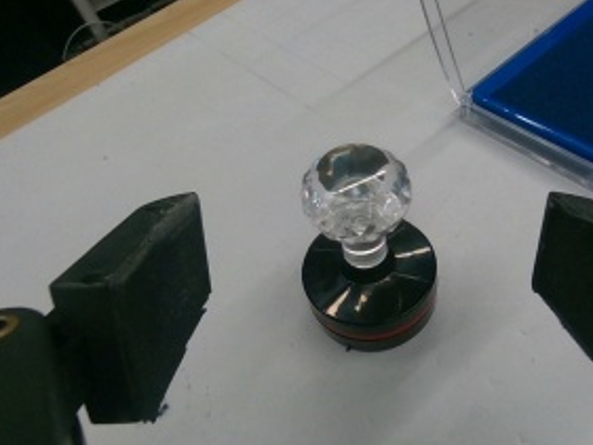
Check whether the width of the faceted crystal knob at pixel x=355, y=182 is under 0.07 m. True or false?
True
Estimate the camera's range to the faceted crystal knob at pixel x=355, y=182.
0.137 m
